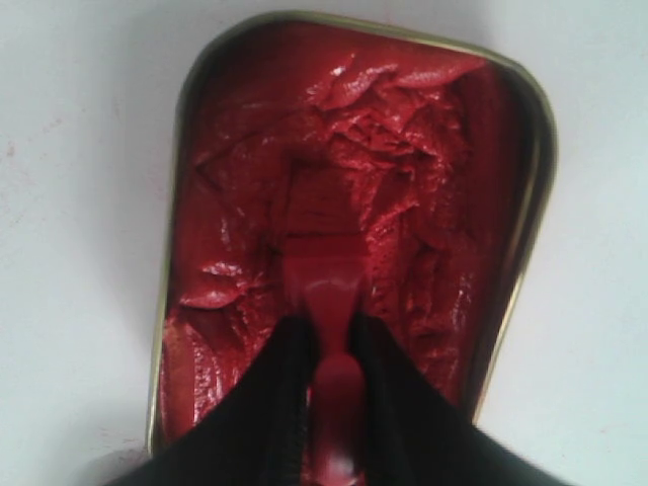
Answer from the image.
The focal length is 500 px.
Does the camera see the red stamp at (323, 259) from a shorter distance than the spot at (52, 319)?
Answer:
yes
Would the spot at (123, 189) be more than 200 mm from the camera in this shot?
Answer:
no
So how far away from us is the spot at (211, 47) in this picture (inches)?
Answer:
4.4 in
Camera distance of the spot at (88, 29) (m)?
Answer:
0.114 m
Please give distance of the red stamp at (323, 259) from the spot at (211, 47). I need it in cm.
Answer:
5.4 cm
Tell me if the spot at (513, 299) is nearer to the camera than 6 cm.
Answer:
no
